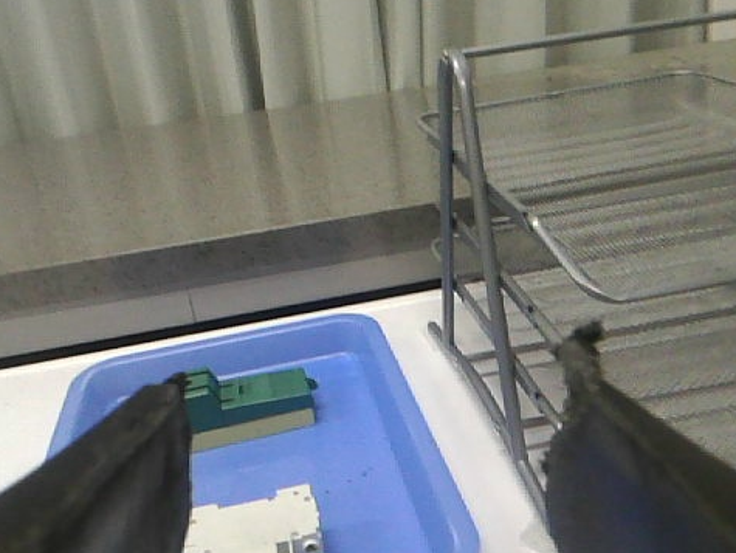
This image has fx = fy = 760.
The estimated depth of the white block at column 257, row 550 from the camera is 42 centimeters.
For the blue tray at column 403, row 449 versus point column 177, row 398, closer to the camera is point column 177, row 398.
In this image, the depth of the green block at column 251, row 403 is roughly 56 centimeters.
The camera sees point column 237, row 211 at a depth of 79 centimeters.
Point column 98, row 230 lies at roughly 78 centimeters from the camera.
